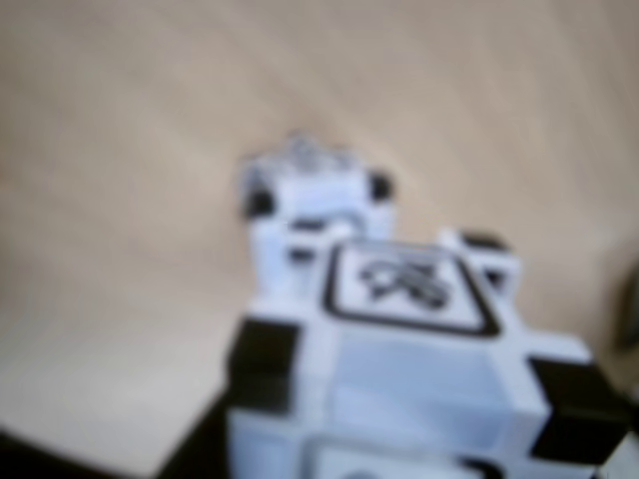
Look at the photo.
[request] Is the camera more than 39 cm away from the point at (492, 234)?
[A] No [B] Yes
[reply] [A]
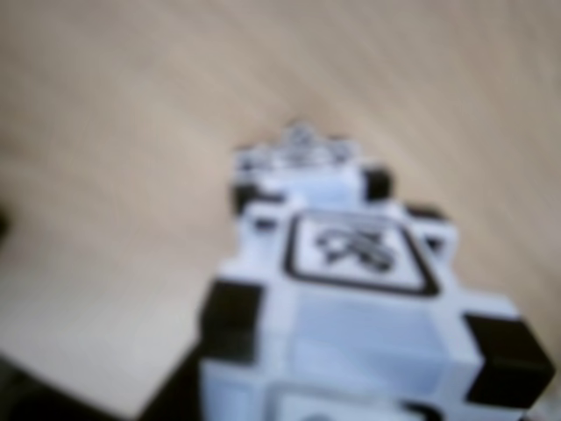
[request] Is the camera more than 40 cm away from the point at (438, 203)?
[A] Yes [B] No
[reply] [B]
